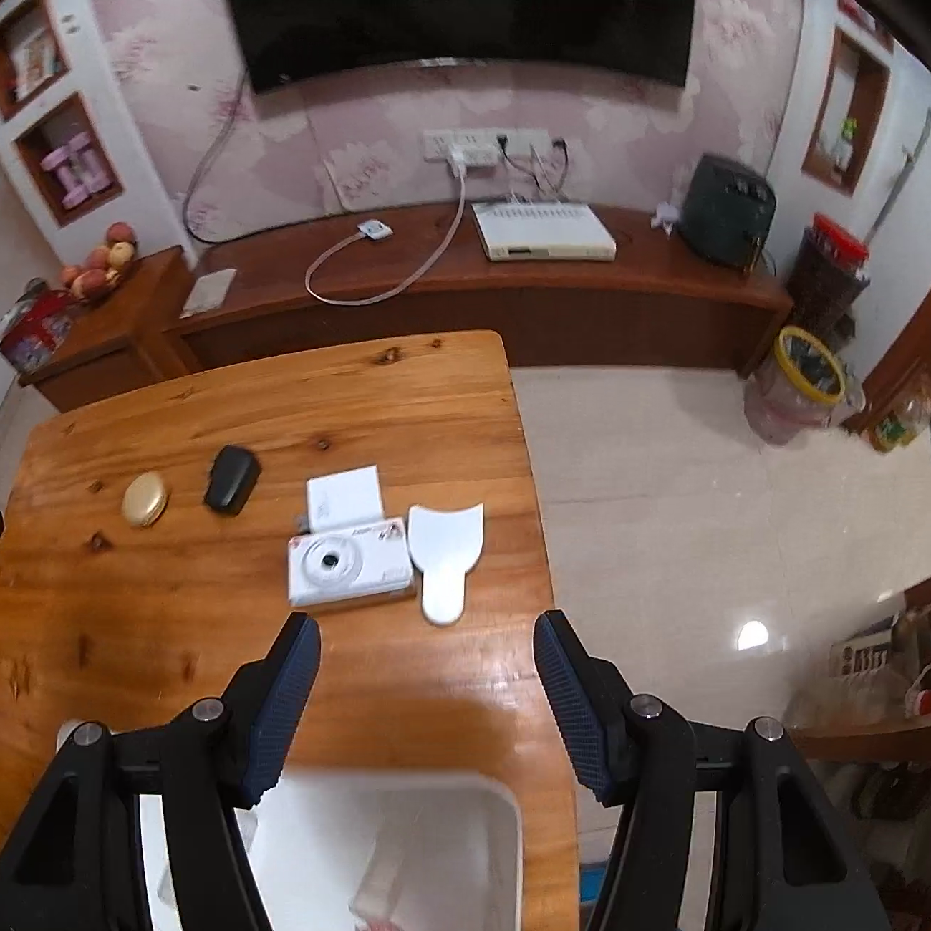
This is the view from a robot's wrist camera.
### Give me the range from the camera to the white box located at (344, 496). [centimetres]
30.9

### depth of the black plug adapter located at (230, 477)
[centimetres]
32.8

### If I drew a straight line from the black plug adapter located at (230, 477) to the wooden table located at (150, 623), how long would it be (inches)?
5.5

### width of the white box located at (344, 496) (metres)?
0.055

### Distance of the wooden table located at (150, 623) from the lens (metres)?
0.303

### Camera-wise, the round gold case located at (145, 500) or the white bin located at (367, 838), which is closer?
white bin

